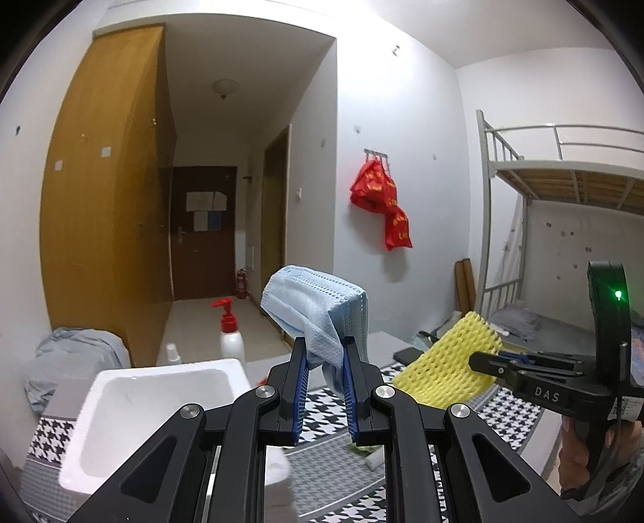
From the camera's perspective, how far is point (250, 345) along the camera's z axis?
7.216ft

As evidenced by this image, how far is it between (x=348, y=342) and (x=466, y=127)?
2.939 metres

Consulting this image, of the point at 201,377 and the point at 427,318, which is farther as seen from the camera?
the point at 427,318

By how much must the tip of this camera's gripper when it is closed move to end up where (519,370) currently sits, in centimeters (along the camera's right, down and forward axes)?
(15.0, 3.5, 0.7)

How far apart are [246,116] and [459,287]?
10.638 feet

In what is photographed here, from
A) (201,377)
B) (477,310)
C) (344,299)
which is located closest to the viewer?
(344,299)

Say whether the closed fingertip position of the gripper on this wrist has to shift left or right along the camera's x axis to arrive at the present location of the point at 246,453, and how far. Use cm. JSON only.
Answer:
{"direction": "left", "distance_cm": 1.9}

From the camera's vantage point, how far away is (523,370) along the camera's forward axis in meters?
0.127

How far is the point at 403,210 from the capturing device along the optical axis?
168.4 centimetres

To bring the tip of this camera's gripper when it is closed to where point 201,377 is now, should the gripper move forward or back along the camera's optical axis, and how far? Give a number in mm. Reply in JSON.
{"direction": "forward", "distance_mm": 99}

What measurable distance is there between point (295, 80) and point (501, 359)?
2.646m

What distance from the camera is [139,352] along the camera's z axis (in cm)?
125.8

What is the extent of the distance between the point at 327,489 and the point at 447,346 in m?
0.232

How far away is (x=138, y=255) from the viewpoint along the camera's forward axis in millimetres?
1485

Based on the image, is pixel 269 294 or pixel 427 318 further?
pixel 427 318

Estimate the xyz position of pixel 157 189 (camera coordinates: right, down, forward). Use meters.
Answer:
(-1.759, -0.956, 2.055)

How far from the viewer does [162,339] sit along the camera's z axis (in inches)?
82.59

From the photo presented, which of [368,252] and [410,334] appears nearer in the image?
[368,252]

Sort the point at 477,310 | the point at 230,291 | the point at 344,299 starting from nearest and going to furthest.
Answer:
the point at 344,299, the point at 477,310, the point at 230,291

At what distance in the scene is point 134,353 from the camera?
114.1cm

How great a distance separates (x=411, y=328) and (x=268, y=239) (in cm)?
184.0

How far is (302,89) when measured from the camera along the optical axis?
1712 mm

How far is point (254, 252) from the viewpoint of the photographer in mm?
3180

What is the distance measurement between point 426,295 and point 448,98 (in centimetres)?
204.2

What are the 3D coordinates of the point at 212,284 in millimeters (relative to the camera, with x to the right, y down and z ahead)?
(-1739, 61, 3610)

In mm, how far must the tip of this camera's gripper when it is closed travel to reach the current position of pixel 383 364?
480

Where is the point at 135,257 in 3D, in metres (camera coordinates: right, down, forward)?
(-1.357, -0.167, 1.407)
